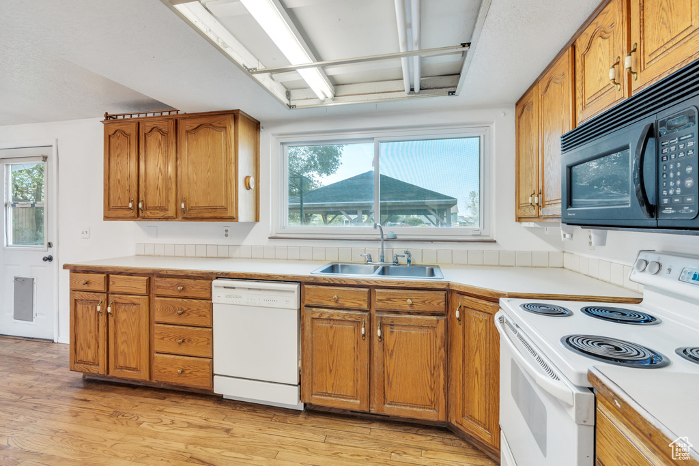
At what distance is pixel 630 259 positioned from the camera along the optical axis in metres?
1.54

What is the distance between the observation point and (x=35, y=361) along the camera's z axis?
273 cm

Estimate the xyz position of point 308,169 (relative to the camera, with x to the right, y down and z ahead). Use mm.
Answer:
(-376, -579, 2771)

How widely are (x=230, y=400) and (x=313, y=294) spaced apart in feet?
3.32

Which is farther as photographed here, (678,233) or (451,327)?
(451,327)

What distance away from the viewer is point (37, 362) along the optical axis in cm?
271

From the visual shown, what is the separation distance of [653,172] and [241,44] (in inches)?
76.4

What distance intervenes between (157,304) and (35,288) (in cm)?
224

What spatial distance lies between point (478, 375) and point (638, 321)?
79 cm

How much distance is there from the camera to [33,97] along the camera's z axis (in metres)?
2.56

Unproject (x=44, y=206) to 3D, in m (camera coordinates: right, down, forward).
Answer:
(-3.25, -0.28, 3.24)

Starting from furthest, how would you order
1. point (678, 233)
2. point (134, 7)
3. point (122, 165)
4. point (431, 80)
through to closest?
point (122, 165) > point (431, 80) > point (134, 7) > point (678, 233)

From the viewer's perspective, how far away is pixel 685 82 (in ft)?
2.50

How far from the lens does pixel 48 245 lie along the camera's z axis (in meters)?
3.19

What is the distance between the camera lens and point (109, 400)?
7.00 feet

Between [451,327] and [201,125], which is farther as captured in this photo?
[201,125]

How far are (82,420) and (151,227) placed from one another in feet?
5.41

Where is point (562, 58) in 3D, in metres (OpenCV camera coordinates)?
(1.09, -0.90, 1.56)

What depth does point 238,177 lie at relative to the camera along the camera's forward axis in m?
2.46

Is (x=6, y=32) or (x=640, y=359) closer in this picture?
(x=640, y=359)

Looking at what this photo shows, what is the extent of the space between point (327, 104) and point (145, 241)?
223 centimetres

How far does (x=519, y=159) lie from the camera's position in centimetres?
221

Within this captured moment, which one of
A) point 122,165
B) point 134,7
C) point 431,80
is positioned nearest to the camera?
point 134,7
